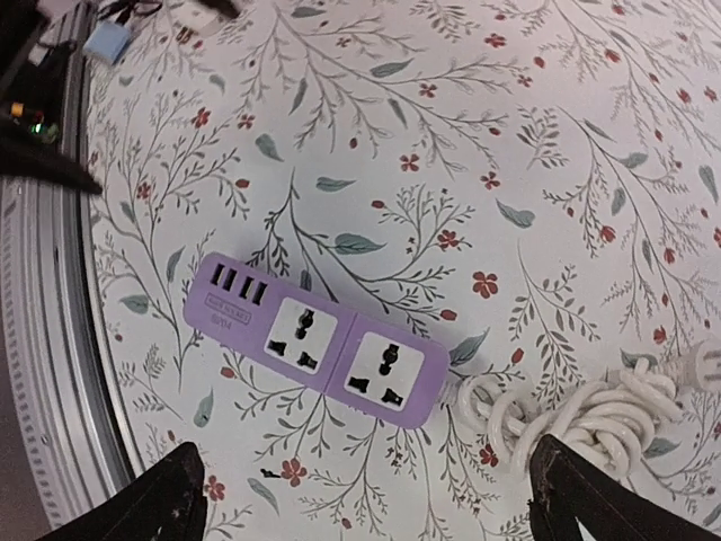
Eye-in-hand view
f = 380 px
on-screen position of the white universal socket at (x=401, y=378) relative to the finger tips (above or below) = Above.
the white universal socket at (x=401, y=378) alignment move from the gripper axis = 2.0 cm right; 4.5 cm down.
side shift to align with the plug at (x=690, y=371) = 22.3 cm right.
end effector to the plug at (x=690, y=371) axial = 7.9 cm.
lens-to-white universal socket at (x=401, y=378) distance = 19.3 cm.
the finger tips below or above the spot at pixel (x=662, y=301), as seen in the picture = Below.
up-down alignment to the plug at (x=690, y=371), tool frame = 5.6 cm down.
